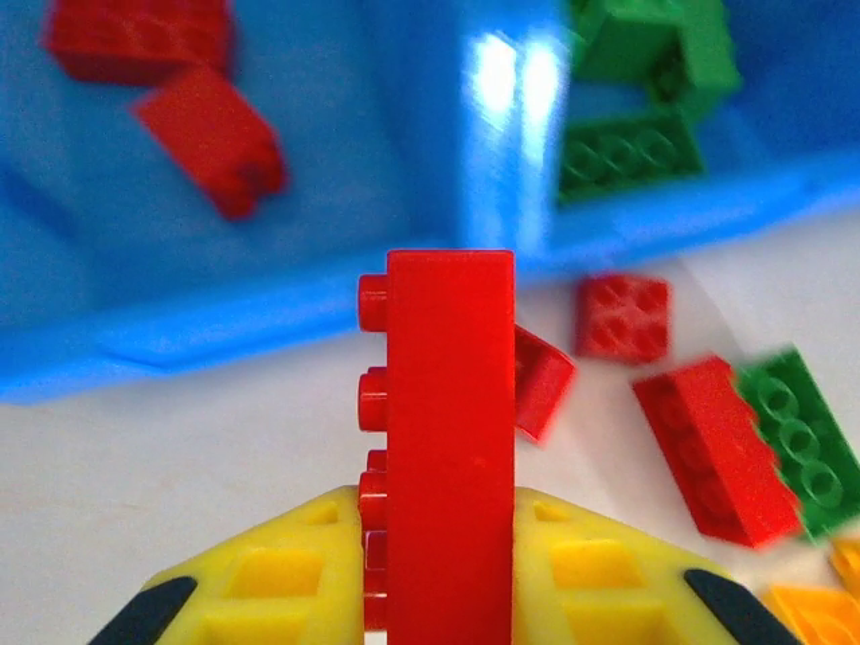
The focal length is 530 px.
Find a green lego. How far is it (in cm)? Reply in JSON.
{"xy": [610, 155], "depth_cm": 20.6}
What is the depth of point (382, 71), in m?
0.217
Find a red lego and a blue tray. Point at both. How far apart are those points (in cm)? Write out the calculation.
Red lego: at (207, 126), depth ≈ 18.1 cm
Blue tray: at (419, 113), depth ≈ 16.1 cm
Difference across the image ≈ 7.4 cm
Depth difference = 18.1 - 16.1 = 2.0 cm
Straight-line distance = sqrt(difference across the image^2 + depth difference^2) = sqrt(7.4^2 + 2.0^2) = 7.7 cm
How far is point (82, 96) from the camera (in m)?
0.211
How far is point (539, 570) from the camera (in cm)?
6.5
